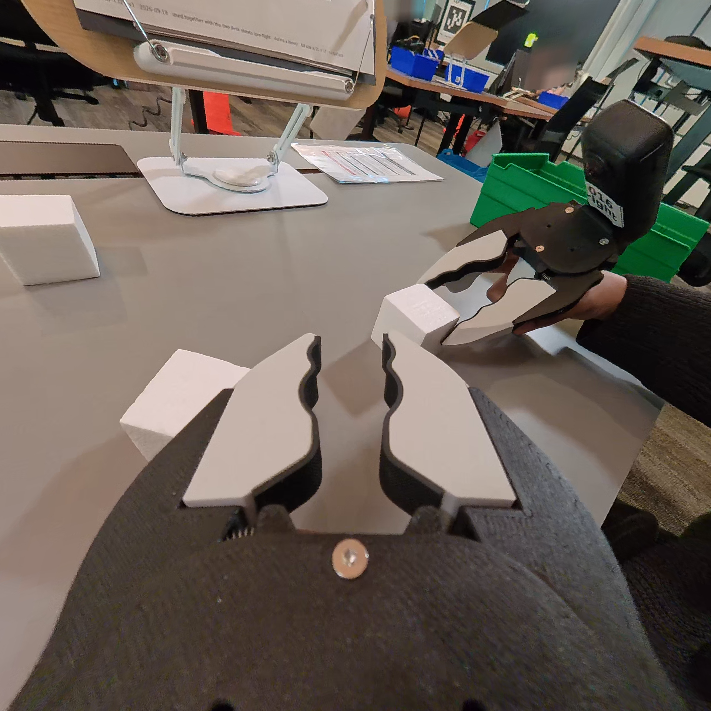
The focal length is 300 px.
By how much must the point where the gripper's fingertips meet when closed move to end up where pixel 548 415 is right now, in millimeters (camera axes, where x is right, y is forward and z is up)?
(171, 118, -62)

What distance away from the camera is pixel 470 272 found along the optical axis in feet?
0.911

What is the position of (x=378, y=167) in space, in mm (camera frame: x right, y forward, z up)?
(49, 627, 396)

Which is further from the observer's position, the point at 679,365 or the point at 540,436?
the point at 679,365

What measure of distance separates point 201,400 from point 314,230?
30.7 cm

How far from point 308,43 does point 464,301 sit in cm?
31.7

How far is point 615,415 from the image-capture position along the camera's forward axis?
28.1 cm

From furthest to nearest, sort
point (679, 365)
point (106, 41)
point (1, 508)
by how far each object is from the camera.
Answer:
1. point (679, 365)
2. point (106, 41)
3. point (1, 508)

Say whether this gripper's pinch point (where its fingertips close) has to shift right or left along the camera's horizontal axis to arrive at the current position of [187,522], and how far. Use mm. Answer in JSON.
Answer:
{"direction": "left", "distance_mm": 31}

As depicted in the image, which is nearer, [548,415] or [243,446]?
[243,446]

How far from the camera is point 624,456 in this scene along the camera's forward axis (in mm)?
250

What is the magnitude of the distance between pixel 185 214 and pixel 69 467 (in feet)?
0.975

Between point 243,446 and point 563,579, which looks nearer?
point 563,579

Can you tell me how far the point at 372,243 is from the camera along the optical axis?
15.90 inches

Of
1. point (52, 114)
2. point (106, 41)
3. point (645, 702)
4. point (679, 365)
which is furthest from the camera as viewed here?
point (52, 114)

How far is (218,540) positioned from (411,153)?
2.956 ft

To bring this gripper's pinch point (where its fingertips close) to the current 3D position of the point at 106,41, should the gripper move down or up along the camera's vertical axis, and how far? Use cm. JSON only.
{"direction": "up", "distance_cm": 23.5}

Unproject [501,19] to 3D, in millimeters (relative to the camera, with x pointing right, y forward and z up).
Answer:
(919, 1882, 2120)

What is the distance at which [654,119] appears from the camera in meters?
0.161

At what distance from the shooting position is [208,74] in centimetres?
26.7

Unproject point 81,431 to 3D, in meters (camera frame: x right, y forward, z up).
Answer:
(-0.160, 0.174, -0.045)

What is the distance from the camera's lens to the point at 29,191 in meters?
0.315

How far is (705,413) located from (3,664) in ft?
1.580

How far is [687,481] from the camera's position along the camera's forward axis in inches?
46.00

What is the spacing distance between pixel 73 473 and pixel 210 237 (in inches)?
10.28

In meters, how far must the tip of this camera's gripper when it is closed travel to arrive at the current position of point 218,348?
0.140

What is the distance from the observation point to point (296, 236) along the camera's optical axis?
37.2cm
